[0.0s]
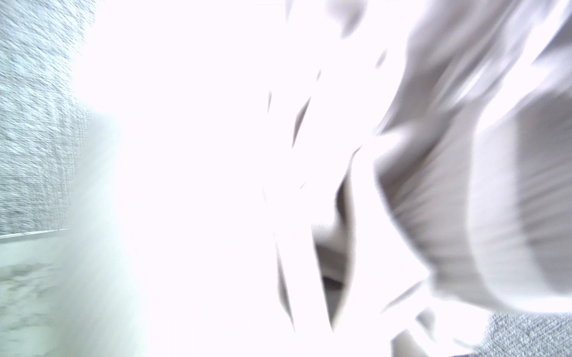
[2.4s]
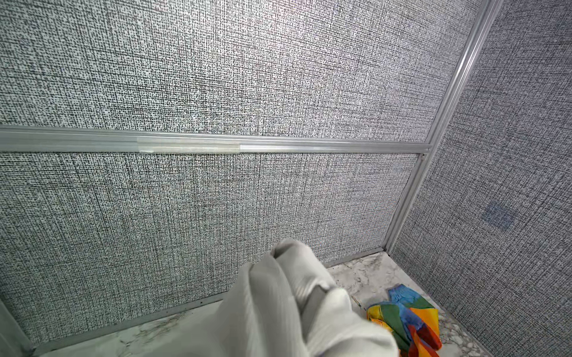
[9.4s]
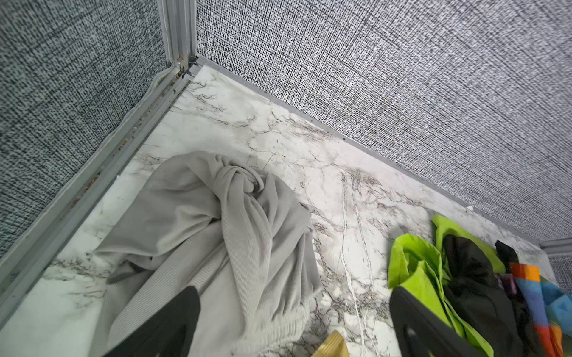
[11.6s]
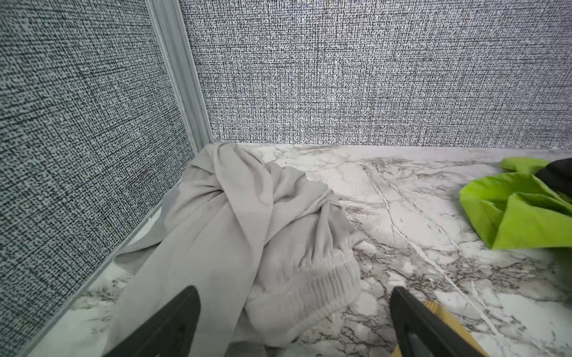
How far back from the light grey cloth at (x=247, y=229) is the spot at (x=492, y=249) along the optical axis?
3.4in
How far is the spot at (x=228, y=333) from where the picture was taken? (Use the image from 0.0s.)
2.8in
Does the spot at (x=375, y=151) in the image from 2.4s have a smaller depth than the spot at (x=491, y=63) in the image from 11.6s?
no
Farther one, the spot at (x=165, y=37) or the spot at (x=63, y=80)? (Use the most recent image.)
the spot at (x=165, y=37)
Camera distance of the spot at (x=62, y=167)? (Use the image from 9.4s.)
10.4in
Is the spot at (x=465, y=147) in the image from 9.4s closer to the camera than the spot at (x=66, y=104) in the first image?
no
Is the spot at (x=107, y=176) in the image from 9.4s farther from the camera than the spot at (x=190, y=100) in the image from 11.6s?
no
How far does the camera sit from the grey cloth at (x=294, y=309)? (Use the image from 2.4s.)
3.1in
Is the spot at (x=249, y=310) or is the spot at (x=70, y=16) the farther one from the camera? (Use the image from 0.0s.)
the spot at (x=70, y=16)
